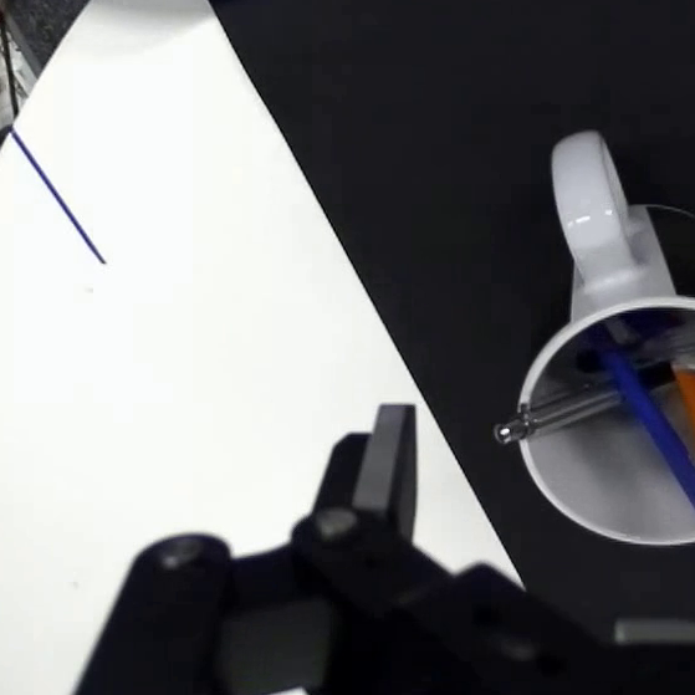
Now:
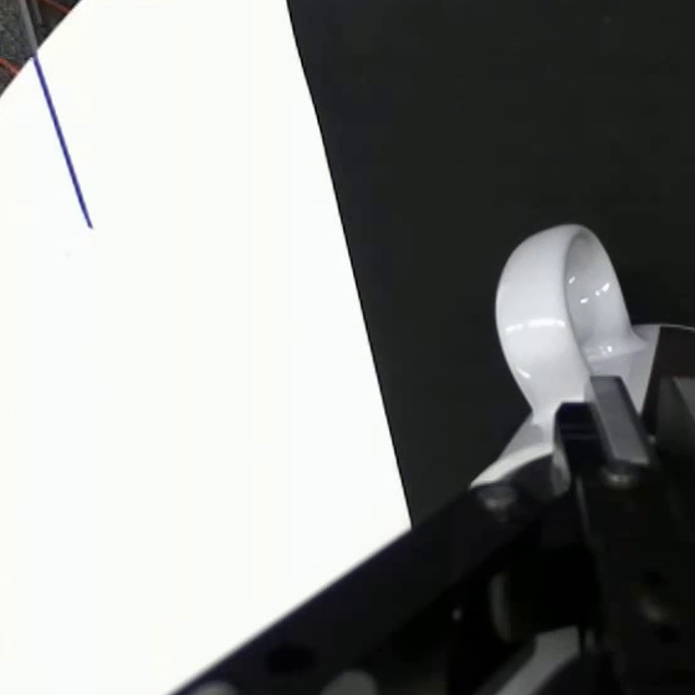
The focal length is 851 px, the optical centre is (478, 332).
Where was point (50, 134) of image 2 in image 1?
[47, 196]
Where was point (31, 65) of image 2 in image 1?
[9, 139]
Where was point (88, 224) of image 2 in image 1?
[102, 261]
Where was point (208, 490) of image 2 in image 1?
[266, 447]
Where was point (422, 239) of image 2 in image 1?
[391, 203]
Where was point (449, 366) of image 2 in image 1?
[439, 297]
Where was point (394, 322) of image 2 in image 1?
[386, 274]
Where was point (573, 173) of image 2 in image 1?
[500, 122]
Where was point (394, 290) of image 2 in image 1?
[379, 249]
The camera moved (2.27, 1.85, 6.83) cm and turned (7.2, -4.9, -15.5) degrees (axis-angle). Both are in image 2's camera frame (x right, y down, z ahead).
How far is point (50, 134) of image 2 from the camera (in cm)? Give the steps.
In image 1: (47, 196)
Lens distortion: small
Without the rotation = (47, 196) rotated by (-7.2, 4.9, 15.5) degrees = (176, 212)
Shift in x = 176 - 50 = 126 px
Pixels from centre = 176 - 478 = -302 px
Depth = (focal length * move right - pixels from centre * move ahead) / shift = (851 * 2.27 - (-302) * 6.83) / 126 = (1931.77 - (-2062.66)) / 126 = 3994.43 / 126 = 31.7 cm
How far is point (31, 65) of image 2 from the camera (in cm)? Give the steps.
In image 1: (9, 139)
Lens distortion: small
Without the rotation = (9, 139) rotated by (-7.2, 4.9, 15.5) degrees = (160, 153)
Shift in x = 160 - 31 = 129 px
Pixels from centre = 160 - 478 = -318 px
Depth = (focal length * move right - pixels from centre * move ahead) / shift = (851 * 2.27 - (-318) * 6.83) / 129 = (1931.77 - (-2171.94)) / 129 = 4103.71 / 129 = 31.8 cm
